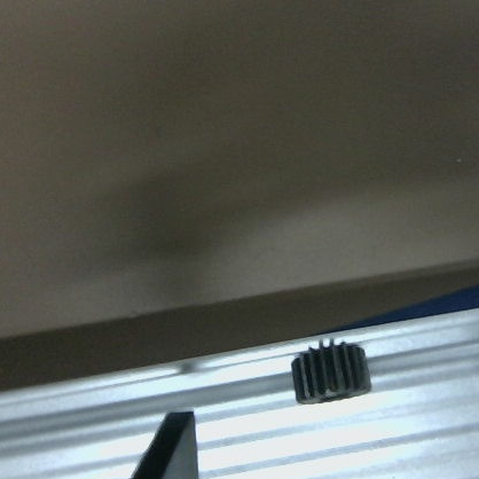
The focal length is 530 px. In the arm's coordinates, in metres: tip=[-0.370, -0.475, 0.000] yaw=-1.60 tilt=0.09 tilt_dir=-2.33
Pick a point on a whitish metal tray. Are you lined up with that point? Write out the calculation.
Whitish metal tray: pixel (431, 438)
Going straight down, the gripper lands at: (351, 410)
Error right in the picture ≈ 0.026 m
Error up in the picture ≈ -0.011 m
Picture right, in the arm's axes = (cos(yaw), sin(yaw)) = (cos(-1.60), sin(-1.60)) = (-0.029, -1.000)
Picture up, in the arm's axes = (-sin(yaw), cos(yaw)) = (1.000, -0.029)
Move = error right · picture right + error up · picture up = 0.026 · (-0.029, -1.000) + (-0.011) · (1.000, -0.029) = (-0.012, -0.026) m
Goal = tip + move = (-0.370, -0.475) + (-0.012, -0.026) = (-0.382, -0.501) m
Length of the move = √((-0.012)² + (-0.026)²) = 0.029 m
Lined up (within 0.02 m)? 0.029 ≥ 0.02, so no
